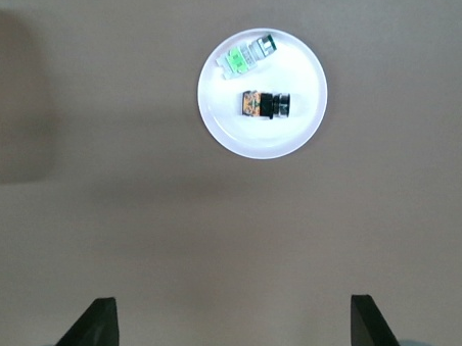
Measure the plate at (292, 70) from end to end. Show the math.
Real size ≈ 18.4 cm
Opposite edges: (262, 29), (262, 158)
Size in pixels = 158 - 29 = 129 px
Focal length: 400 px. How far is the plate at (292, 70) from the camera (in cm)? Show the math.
Distance from the camera = focal length · real size / size in pixels = 400 · 18.4 / 129 = 57.1 cm
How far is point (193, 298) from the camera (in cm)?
66.4
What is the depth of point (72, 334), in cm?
12.1
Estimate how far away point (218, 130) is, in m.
0.583
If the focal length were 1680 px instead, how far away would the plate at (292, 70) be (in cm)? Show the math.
Distance from the camera = focal length · real size / size in pixels = 1680 · 18.4 / 129 = 239.6 cm
